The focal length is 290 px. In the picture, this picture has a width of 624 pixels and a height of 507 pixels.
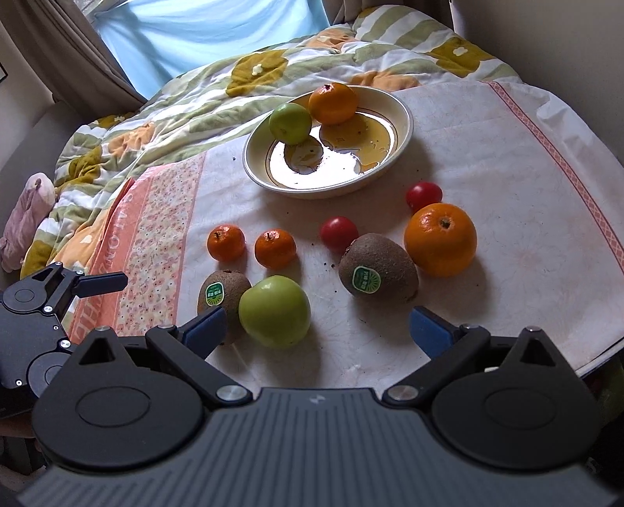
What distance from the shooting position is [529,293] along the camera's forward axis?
0.617ft

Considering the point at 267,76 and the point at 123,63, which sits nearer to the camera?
the point at 267,76

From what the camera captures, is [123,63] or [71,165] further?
[123,63]

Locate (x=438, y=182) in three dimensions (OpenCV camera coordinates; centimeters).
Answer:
(12.5, -5.8, 27.3)

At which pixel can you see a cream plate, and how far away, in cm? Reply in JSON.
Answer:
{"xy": [406, 117], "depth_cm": 29.2}

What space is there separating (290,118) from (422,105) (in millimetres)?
180

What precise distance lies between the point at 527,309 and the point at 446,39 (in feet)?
3.187

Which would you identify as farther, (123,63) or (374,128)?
(123,63)

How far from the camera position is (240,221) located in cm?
31.8

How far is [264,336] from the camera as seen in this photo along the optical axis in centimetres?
20.0

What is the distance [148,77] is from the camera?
1.292 m

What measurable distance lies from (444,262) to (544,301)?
0.101m

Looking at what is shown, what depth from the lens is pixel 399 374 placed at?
0.190 meters

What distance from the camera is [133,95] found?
1257 mm

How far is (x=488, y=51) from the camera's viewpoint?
88.8cm

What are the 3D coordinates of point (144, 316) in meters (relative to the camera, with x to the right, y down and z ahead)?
(-0.197, 0.088, 0.285)

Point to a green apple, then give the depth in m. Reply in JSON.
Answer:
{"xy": [274, 311], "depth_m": 0.199}

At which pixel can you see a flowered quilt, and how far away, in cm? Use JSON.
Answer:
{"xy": [218, 89], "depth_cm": 94.9}

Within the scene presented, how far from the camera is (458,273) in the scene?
0.668 feet

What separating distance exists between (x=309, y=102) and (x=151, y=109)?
46.88 inches
